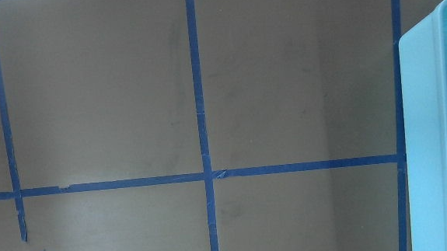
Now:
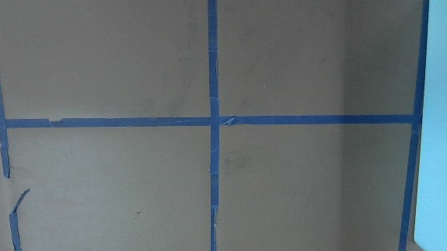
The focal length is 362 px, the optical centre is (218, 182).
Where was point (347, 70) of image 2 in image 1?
[327, 119]
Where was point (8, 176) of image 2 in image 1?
[25, 240]
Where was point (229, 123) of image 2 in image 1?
[221, 176]
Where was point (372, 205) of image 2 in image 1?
[368, 243]
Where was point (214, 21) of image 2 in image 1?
[199, 87]
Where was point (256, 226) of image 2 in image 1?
out of view
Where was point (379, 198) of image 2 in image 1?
[374, 236]
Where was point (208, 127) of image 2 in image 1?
[202, 181]
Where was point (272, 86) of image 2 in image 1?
[258, 140]
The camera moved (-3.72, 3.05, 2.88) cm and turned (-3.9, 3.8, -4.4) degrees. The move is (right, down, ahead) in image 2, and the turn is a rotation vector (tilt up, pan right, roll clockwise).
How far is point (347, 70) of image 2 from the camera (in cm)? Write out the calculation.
In image 1: (327, 119)
Lens distortion: small
With the camera's turn undone = (327, 119) rotated by (3.9, -3.8, 4.4) degrees = (308, 102)
Disparity in x = 308 - 347 = -39 px
Pixels from centre = 308 - 218 = 90 px
Depth = (focal length · move right - pixels from centre · move ahead) / disparity = (362 · (-3.72) - 90 · 2.88) / (-39) = (-1346.64 - 259.2) / (-39) = -1605.84 / (-39) = 41.2 cm
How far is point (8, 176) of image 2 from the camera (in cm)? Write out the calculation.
In image 1: (25, 240)
Lens distortion: small
With the camera's turn undone = (25, 240) rotated by (3.9, -3.8, 4.4) degrees = (-9, 200)
Disparity in y = 200 - 176 = 24 px
Pixels from centre = 200 - 182 = 18 px
Depth = (focal length · move down - pixels from centre · move ahead) / disparity = (362 · 3.05 - 18 · 2.88) / 24 = (1104.1 - 51.84) / 24 = 1052.26 / 24 = 43.8 cm
